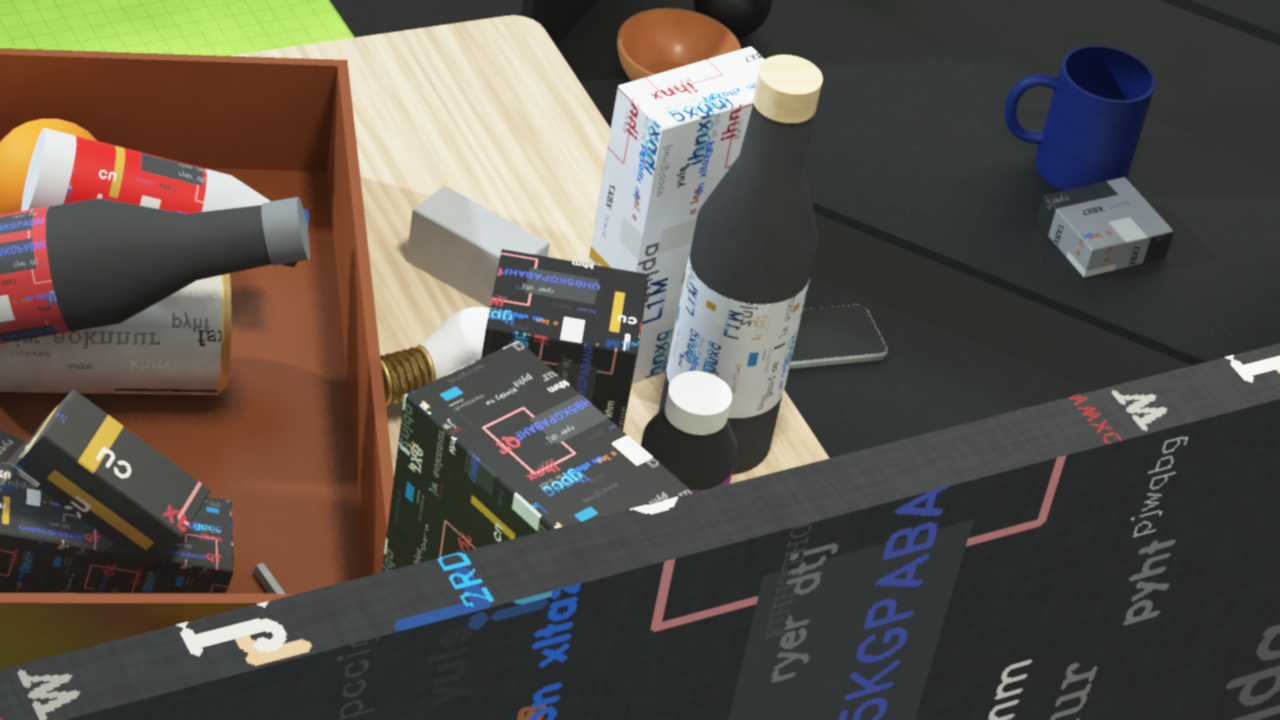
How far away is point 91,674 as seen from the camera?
0.77 metres

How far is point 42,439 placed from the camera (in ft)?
4.68

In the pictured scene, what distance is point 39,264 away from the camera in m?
1.50

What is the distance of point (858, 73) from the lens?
2.76 m

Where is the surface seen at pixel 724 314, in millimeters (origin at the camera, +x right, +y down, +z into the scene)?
(41, -22, 1569)

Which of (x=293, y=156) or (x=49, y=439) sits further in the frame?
(x=293, y=156)

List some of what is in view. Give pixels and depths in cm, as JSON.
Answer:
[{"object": "block", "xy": [465, 242], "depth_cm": 169.3}]

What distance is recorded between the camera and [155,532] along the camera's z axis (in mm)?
1443

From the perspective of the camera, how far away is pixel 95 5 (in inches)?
73.28

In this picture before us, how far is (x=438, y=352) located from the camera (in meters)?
1.62

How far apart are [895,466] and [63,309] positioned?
0.72m

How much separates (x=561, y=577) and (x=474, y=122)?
102.7 cm

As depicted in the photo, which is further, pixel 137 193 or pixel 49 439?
pixel 137 193

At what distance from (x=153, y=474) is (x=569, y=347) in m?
0.20

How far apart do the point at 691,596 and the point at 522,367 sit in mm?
495

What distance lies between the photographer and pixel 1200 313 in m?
2.58

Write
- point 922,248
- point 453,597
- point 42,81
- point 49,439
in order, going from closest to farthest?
point 453,597, point 49,439, point 42,81, point 922,248

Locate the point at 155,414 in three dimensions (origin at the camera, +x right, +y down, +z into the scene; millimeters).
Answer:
(-240, 27, 1608)
